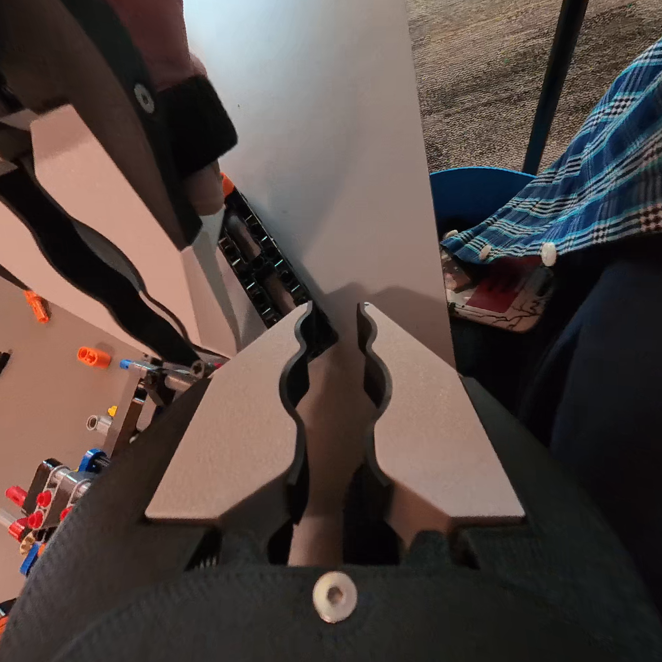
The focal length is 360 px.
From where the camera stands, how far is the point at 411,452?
73 millimetres

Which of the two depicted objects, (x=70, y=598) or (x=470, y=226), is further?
(x=470, y=226)

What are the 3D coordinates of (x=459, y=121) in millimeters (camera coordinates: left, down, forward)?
(-360, -579, 1025)

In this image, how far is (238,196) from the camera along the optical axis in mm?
189

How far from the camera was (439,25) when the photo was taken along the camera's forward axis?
1126 millimetres

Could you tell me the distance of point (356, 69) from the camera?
0.192m

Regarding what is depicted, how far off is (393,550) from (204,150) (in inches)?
5.90

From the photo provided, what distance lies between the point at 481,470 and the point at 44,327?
0.252 metres

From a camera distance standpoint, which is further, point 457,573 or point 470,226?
point 470,226

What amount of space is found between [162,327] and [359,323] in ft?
0.268

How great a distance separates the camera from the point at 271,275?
173 mm

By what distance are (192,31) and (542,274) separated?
0.277m

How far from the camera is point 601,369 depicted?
11.2 cm

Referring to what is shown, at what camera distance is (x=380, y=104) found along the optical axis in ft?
0.595

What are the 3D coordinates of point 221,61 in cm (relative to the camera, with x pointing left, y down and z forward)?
(6.6, -16.3, 22.9)

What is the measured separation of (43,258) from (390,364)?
0.115 metres

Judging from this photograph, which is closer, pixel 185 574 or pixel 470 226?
pixel 185 574

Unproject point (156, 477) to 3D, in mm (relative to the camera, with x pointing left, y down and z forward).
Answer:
(33, 28, 69)

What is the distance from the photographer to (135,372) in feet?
0.554

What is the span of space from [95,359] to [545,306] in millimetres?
251

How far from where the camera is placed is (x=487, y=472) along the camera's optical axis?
0.069m
